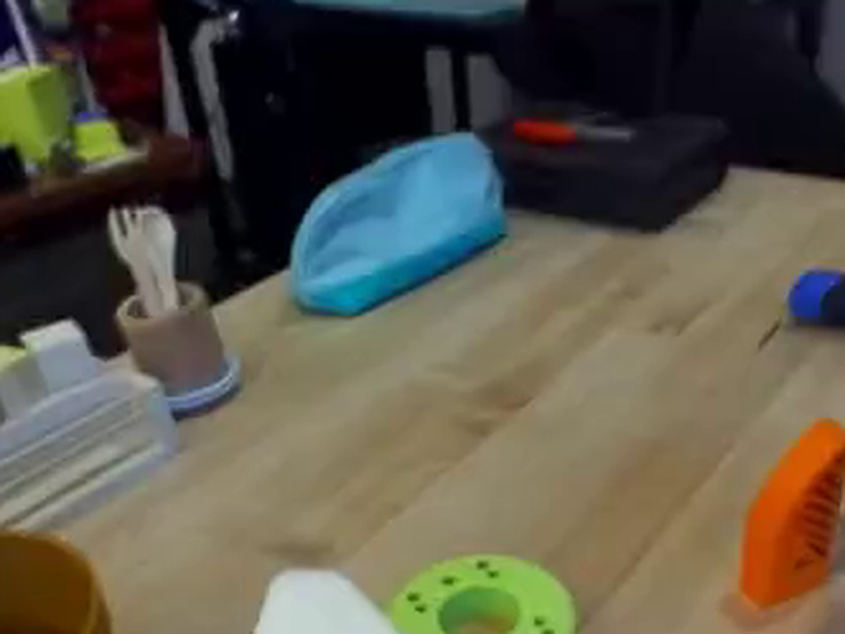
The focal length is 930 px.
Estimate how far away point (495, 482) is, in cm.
54.3
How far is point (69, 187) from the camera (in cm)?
140.4
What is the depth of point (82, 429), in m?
0.549
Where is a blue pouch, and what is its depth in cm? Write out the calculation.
Position in the image: (403, 217)
Edges: (363, 169), (419, 280)
Apparent size = sqrt((419 - 363)**2 + (280 - 169)**2) = 124 px
Physical size ~ 9.7 cm
Distance from the camera = focal length * physical size / apparent size = 930 * 9.7 / 124 = 72.8 cm
